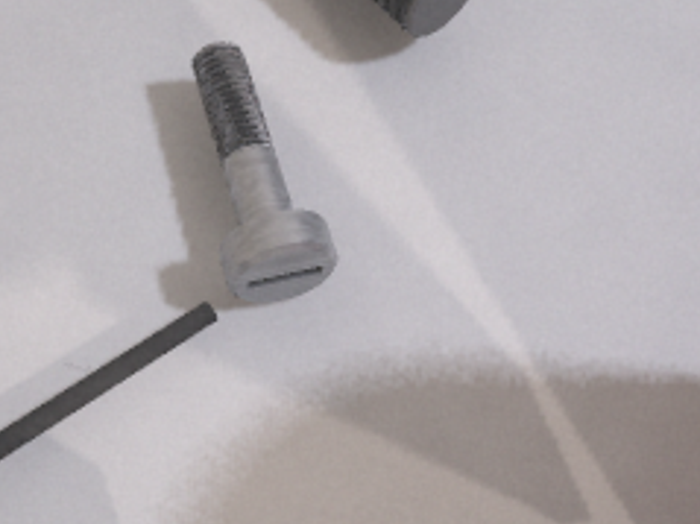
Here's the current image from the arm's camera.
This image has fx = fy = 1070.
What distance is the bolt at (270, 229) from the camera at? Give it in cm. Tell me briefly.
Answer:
I'd estimate 17.4 cm.
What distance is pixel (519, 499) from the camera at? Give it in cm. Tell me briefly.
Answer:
I'd estimate 17.5 cm.
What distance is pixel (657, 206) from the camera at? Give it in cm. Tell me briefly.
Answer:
I'd estimate 20.6 cm.
